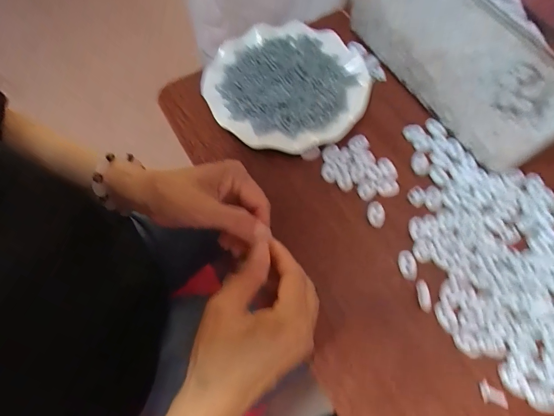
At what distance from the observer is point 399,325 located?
1.065 ft

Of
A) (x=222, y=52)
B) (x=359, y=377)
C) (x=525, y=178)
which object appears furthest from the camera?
(x=222, y=52)

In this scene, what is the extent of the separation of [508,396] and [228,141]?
357 mm

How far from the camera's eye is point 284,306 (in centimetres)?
24.9

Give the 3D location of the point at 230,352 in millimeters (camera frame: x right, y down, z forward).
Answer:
(-31, 97, 234)

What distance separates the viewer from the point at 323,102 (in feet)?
1.341

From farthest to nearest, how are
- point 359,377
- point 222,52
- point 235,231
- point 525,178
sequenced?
point 222,52, point 525,178, point 359,377, point 235,231

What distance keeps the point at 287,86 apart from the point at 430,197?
20.5 cm

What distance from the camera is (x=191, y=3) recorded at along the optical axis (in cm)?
68.4

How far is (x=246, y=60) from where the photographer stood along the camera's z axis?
1.423 feet

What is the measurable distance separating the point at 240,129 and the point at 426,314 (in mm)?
265

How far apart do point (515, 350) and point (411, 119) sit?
25.6 cm

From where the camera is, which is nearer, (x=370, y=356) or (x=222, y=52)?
(x=370, y=356)

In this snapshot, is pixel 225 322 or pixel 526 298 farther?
pixel 526 298

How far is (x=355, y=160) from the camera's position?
0.384m

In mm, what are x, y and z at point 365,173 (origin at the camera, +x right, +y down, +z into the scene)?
(96, -37, 377)

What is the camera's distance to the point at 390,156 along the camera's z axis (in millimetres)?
389

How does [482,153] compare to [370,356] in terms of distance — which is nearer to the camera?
[370,356]

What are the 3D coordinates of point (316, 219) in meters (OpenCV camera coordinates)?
(0.041, 0.012, 0.369)

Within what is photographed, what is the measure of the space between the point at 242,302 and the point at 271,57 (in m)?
0.317

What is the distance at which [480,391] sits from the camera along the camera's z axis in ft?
0.974

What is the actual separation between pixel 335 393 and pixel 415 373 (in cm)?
7.3

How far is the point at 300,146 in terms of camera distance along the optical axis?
379 mm
